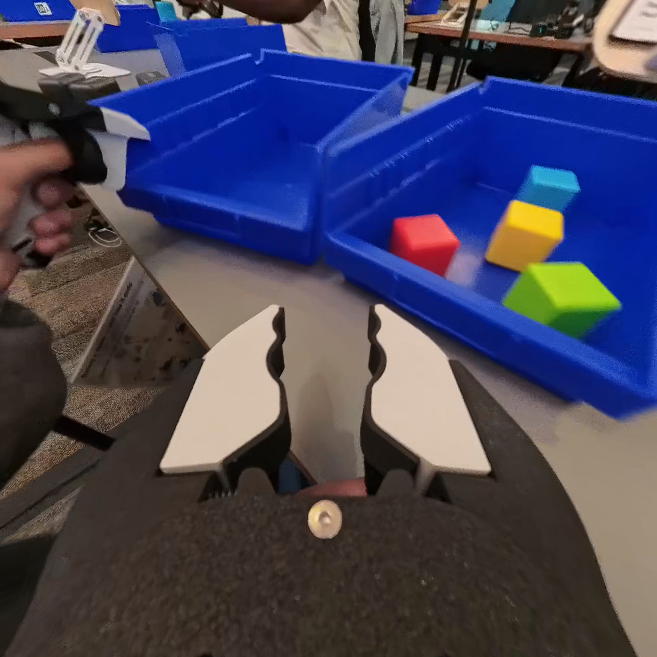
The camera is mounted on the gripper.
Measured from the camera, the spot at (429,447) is 7 cm away.
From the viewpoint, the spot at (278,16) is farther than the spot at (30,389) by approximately 62 cm.
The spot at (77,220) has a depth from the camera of 159 cm.
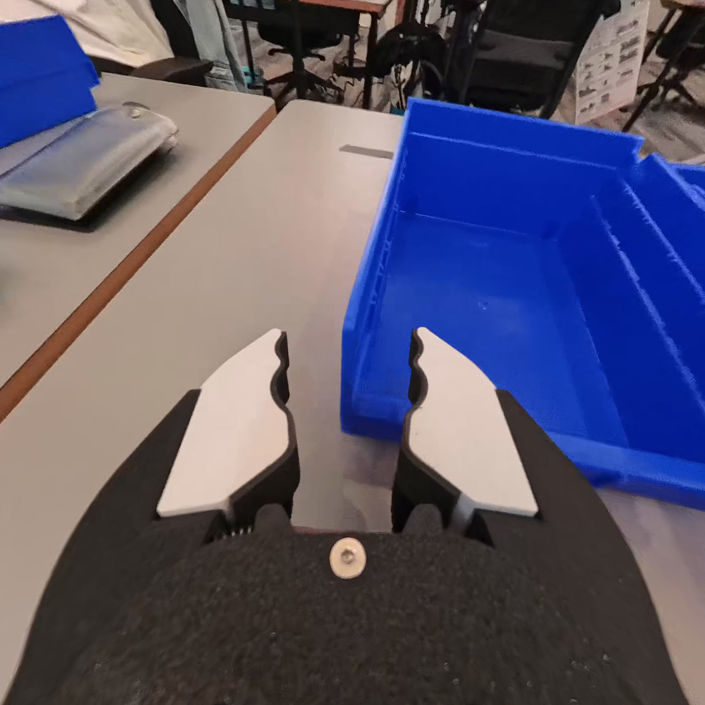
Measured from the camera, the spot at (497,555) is 5 cm away.
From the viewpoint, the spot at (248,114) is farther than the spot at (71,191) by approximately 21 cm.
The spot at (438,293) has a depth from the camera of 28 cm.
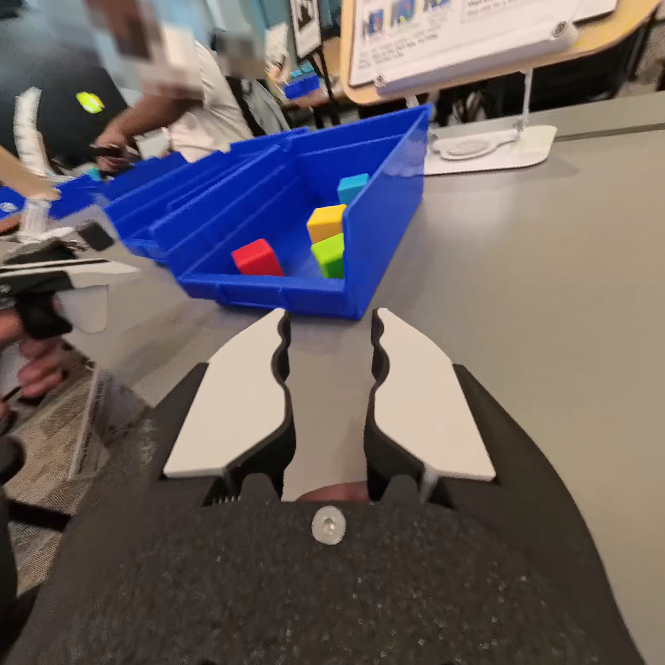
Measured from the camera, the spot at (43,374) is 25 cm away.
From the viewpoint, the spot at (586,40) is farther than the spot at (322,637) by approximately 24 cm.
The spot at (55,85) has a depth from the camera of 266 cm.
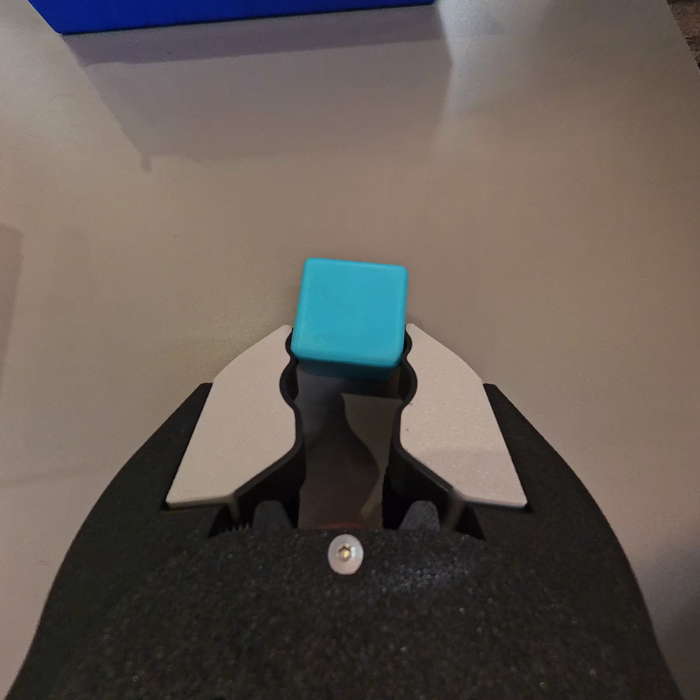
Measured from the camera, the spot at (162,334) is 15 cm away.
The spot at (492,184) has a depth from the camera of 17 cm.
